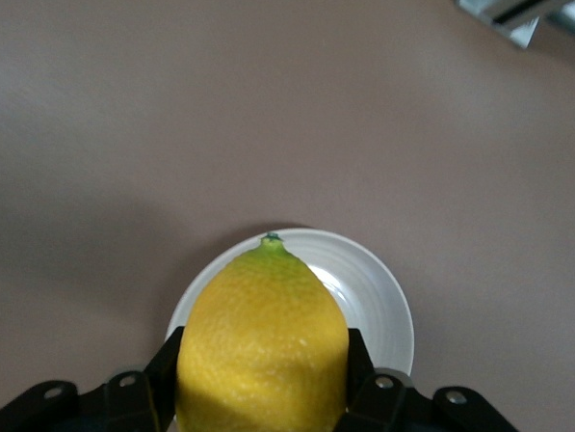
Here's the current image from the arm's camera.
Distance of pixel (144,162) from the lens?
27.8 cm

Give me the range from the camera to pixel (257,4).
28.9 cm

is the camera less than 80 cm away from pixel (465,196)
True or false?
true

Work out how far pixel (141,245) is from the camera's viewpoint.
28.1 cm

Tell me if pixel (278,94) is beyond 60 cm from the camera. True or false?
false

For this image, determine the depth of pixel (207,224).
29.0 cm

